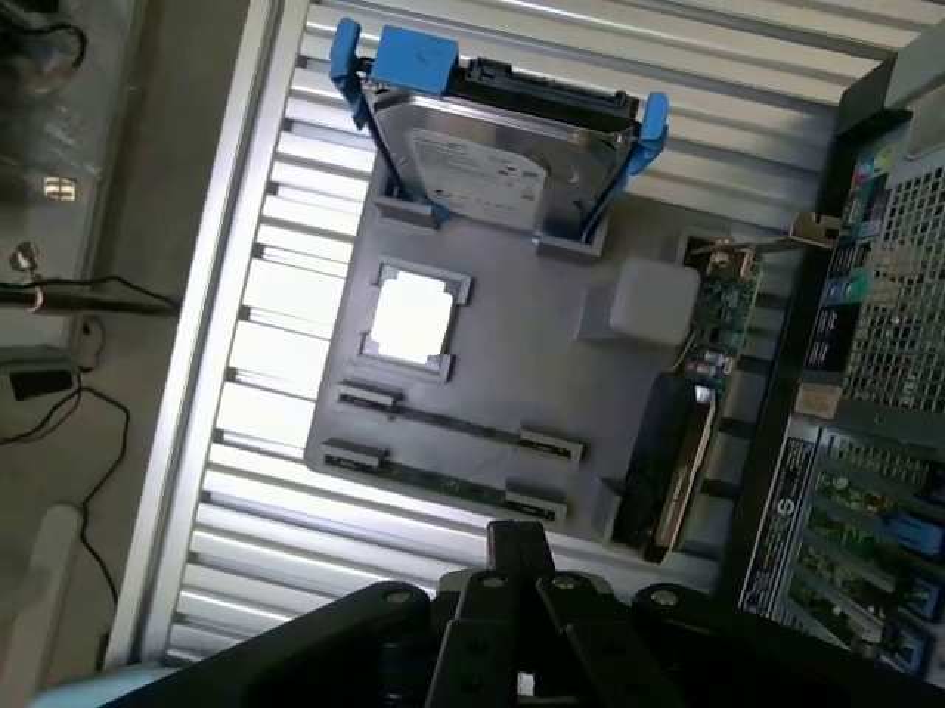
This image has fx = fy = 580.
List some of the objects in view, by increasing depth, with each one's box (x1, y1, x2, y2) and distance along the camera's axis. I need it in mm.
silver hard drive: [366, 90, 635, 237], 247 mm
black cable: [15, 22, 89, 68], 1057 mm
black cable: [0, 375, 131, 606], 1242 mm

